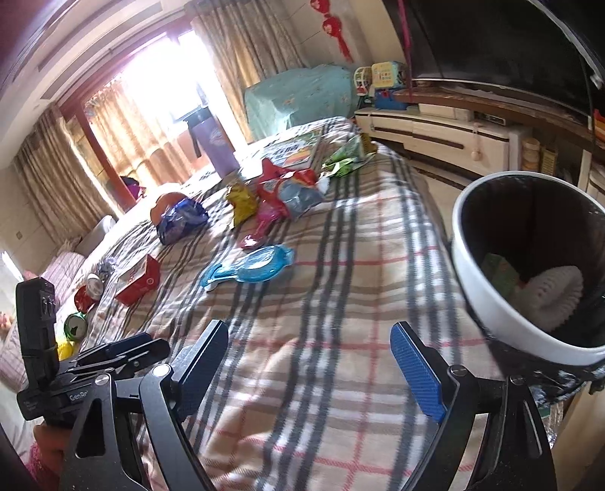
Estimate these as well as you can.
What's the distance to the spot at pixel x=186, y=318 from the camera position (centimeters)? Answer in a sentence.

From the lens, the spot at pixel x=186, y=318 is about 21.3 centimeters away.

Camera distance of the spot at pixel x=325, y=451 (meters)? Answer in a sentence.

The camera sees the spot at pixel x=325, y=451 at a depth of 0.099 meters.

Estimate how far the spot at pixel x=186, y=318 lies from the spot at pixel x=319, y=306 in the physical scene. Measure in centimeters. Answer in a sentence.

The distance separating the spot at pixel x=319, y=306 and the spot at pixel x=186, y=318 is roughly 14.4 centimeters.

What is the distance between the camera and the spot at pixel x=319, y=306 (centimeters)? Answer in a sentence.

In camera coordinates, the spot at pixel x=319, y=306 has a depth of 17.2 centimeters.

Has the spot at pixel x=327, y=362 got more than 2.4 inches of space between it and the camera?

Yes.

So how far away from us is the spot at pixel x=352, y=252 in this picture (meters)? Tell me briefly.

The spot at pixel x=352, y=252 sits 0.198 meters from the camera.

